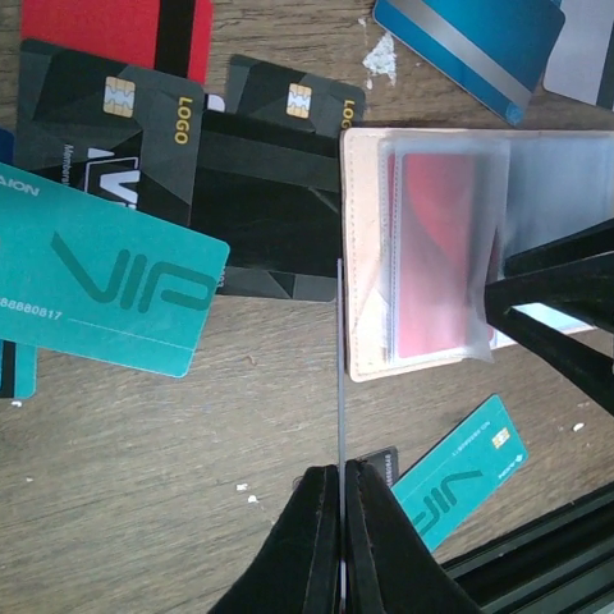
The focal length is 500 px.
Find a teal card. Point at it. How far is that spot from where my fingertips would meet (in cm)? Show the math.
Where the fingertips would meet: at (342, 494), depth: about 9.5 cm
Teal card: at (40, 262), depth: about 16.1 cm
Ahead = object depth - fingertip depth = 16.1 - 9.5 = 6.6 cm
Right of the fingertips: about -9.7 cm
Down from the fingertips: about -5.0 cm
Straight-line distance = sqrt(ahead^2 + right^2 + down^2) = sqrt(6.6^2 + (-9.7)^2 + (-5.0)^2) = 12.8 cm
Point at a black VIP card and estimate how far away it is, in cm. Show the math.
Position in the image: (108, 128)
Opposite edges: (89, 193), (123, 63)
Size in the image = sqrt((123 - 89)^2 + (193 - 63)^2) = 134 px
Real size: about 4.3 cm
Depth = focal length * real size / size in the image = 500 * 4.3 / 134 = 16.0 cm
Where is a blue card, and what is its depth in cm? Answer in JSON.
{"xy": [491, 45], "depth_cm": 21.2}
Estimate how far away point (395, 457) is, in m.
0.245
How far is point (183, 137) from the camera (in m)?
0.171
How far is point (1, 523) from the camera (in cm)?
17.7
